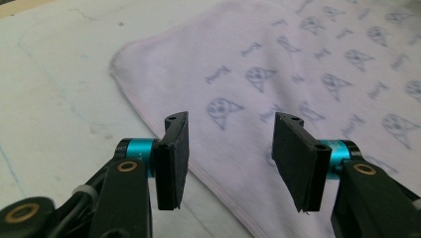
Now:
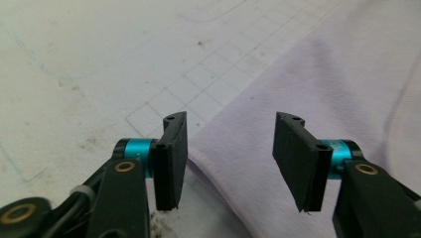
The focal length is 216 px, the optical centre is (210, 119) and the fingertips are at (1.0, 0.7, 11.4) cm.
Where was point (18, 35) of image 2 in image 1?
[48, 69]
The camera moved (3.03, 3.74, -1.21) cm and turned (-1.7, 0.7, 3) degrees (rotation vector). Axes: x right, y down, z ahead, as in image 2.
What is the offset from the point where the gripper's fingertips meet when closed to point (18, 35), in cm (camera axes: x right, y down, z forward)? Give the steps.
In image 1: (48, 69)
Lens distortion: small
Corrected for the turn = (48, 69) rotated by (1.7, -0.7, -3) degrees = (40, 70)
Disparity in y = 70 - 35 = 35 px
Pixels from centre = 70 - 119 = -49 px
Depth = (focal length * move down - pixels from centre * move ahead) / disparity = (216 * 3.74 - (-49) * (-1.21)) / 35 = (807.84 - 59.29) / 35 = 748.55 / 35 = 21.4 cm
Right of the camera ≈ -19.2 cm
Down from the camera ≈ -8.4 cm
Offset = (right, down, depth) - fingertips = (-19.2, -8.4, 21.4) - (1.0, 0.7, 11.4) = (-20.2, -9.1, 10.0) cm
Would the fingertips close on that exact spot? no
